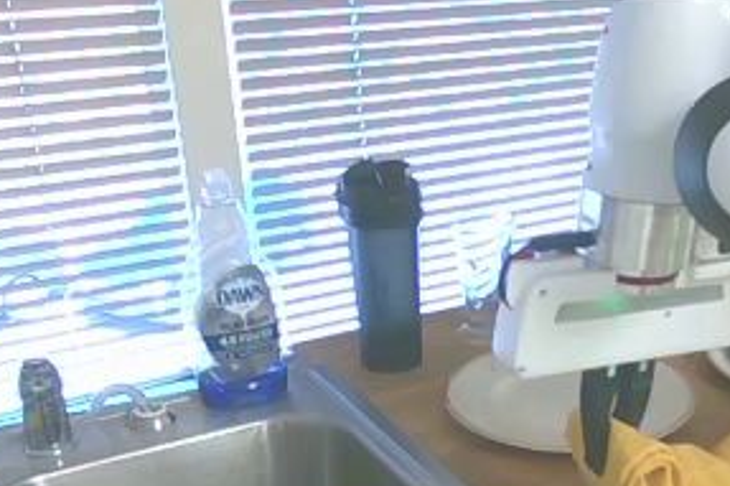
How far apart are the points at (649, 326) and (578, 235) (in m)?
0.088
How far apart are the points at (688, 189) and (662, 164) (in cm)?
8.5
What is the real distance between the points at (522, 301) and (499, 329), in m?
0.036
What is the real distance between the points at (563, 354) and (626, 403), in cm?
8.4
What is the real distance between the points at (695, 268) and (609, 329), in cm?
7.4
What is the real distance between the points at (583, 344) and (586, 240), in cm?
7.4
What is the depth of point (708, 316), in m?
0.747
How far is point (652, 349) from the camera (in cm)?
73.9
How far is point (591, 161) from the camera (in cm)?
67.9
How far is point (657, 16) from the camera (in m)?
0.614
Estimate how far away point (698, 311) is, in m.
0.741
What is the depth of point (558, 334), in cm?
69.8
